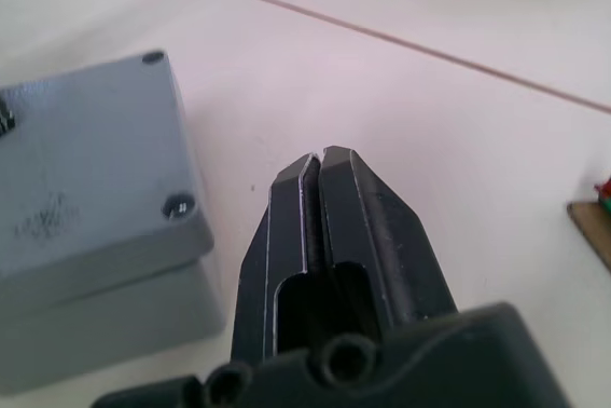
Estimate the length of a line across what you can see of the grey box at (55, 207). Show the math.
True span ≈ 9.1 cm
Opposite edges: (26, 82), (94, 368)
Apparent span = √((94 − 26)² + (368 − 82)²) = 294 px
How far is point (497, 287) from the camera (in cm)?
13.8
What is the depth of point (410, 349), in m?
0.044
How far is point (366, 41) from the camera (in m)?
0.241
